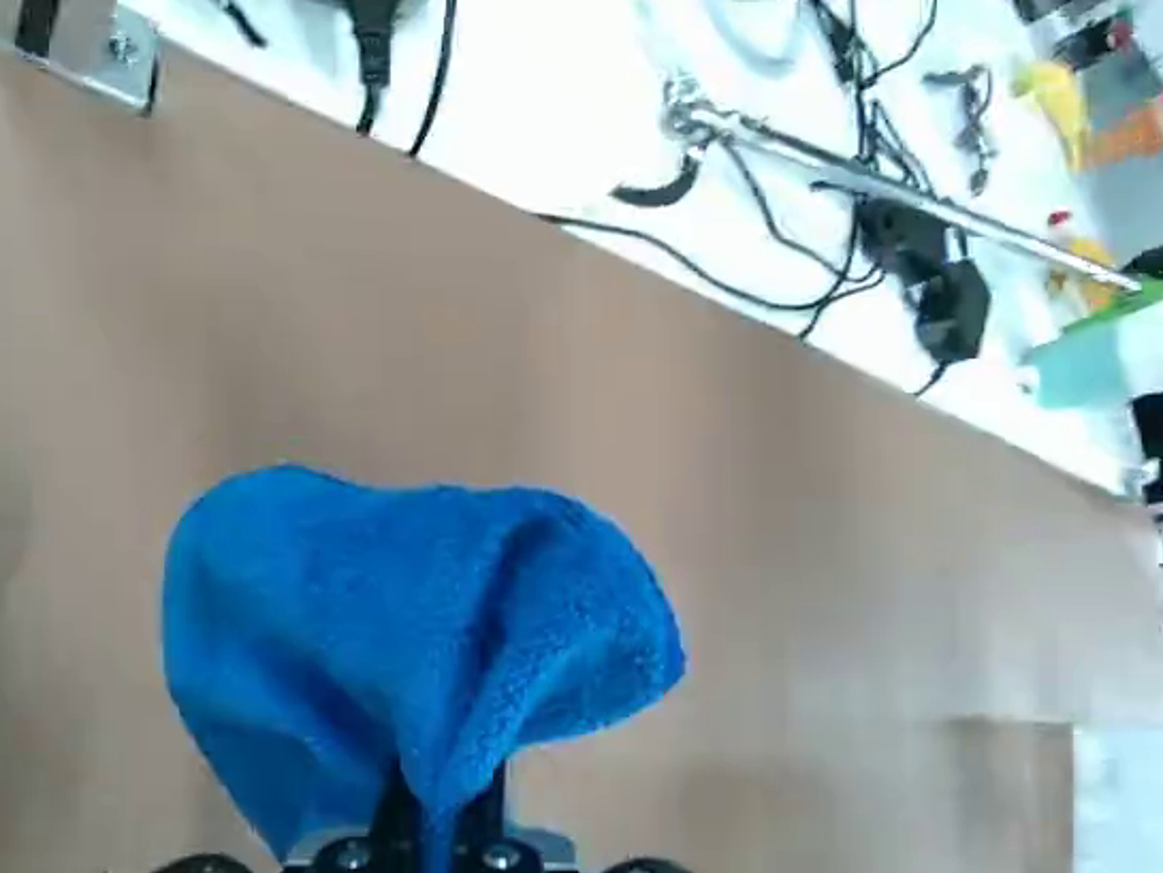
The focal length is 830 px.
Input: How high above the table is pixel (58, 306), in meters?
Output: 0.000 meters
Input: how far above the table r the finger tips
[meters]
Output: 0.192 meters
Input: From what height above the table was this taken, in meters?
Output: 0.328 meters
